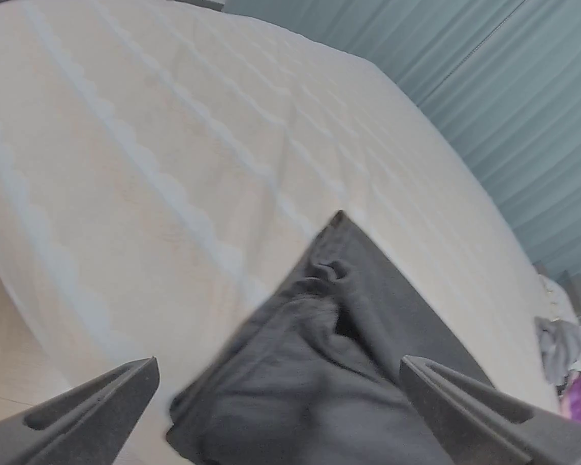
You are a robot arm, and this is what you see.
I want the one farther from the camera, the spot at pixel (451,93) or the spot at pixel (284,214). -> spot at pixel (451,93)
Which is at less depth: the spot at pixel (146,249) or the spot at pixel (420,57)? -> spot at pixel (146,249)
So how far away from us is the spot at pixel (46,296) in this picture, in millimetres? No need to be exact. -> 92
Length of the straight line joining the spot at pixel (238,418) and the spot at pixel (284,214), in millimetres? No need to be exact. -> 142
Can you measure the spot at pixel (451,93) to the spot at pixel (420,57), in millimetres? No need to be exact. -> 269
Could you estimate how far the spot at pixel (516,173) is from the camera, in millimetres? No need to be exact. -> 1242
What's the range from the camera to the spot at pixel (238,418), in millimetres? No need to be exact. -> 105
